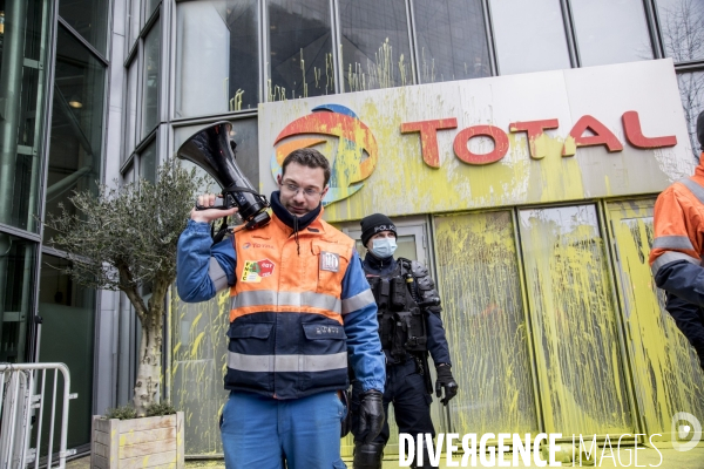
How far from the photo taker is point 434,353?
3898 mm

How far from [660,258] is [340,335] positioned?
153 centimetres

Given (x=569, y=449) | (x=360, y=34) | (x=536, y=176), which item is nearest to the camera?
(x=569, y=449)

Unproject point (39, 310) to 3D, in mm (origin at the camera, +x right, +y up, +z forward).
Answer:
(-3778, -914, 5969)

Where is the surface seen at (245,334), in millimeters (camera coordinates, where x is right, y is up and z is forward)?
(-433, -409, 2016)

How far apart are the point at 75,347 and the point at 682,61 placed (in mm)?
8421

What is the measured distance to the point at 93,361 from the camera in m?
6.85

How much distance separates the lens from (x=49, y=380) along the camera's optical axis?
20.9ft

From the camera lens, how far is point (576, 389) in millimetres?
5219

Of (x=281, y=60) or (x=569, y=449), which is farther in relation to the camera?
(x=281, y=60)

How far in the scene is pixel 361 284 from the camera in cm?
236

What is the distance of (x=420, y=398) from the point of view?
3732mm

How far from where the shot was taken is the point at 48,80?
6.49m

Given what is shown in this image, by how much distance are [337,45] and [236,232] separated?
4.93m

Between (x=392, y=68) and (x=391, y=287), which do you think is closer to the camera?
(x=391, y=287)

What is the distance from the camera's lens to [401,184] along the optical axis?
5.71 meters

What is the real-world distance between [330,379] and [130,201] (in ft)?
12.4

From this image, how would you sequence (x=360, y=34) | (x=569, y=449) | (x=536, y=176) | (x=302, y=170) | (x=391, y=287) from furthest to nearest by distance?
(x=360, y=34), (x=536, y=176), (x=569, y=449), (x=391, y=287), (x=302, y=170)

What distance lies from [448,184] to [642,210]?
2.14 metres

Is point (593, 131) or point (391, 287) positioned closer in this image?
point (391, 287)

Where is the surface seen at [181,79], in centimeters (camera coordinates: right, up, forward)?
(-236, 215, 683)

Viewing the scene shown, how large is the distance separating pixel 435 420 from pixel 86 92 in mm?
6801

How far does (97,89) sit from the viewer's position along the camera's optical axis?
778 centimetres
